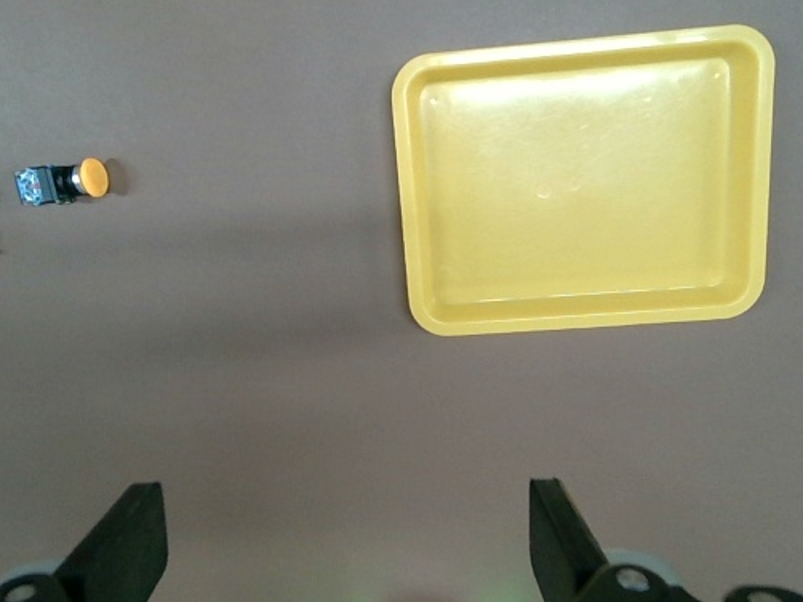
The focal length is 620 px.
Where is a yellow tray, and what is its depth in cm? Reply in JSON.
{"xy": [586, 176], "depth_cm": 58.9}
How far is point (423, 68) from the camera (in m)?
0.56
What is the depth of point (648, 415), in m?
0.64
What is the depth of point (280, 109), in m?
0.59
